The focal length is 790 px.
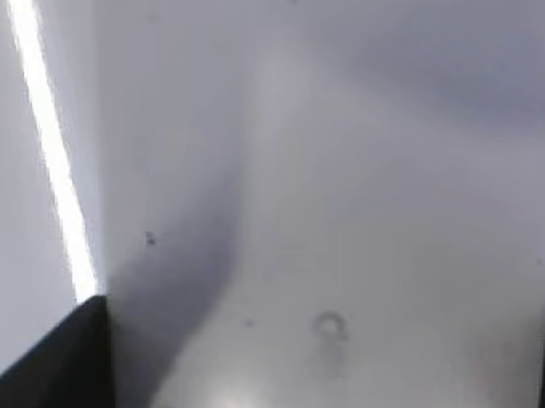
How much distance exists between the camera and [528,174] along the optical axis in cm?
10.6

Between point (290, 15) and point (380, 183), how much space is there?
0.025m

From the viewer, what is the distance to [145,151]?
0.105 metres

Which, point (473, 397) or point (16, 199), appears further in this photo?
point (16, 199)

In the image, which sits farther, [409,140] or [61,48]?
[61,48]

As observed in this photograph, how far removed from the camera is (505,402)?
0.118m

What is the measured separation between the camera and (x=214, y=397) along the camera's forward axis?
11.6 cm

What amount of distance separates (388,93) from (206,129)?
0.080ft

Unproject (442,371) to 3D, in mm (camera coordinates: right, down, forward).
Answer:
(25, 25, 116)

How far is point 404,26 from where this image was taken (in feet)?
0.332

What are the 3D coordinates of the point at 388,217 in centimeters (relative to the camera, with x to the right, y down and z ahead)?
(1.6, 0.2, 10.7)

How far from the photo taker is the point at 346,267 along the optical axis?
0.359 feet

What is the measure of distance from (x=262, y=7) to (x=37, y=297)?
0.575 feet

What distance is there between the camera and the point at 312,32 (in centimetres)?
10.2

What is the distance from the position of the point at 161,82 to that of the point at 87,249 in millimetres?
146

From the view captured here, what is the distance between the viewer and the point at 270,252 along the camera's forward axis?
0.109 meters

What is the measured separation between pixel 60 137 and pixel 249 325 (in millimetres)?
131

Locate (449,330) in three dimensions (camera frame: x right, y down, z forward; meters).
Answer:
(0.026, 0.018, 0.113)

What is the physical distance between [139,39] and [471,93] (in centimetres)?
4.4

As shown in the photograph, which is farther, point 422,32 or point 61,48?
point 61,48

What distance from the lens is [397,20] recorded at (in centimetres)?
10.1
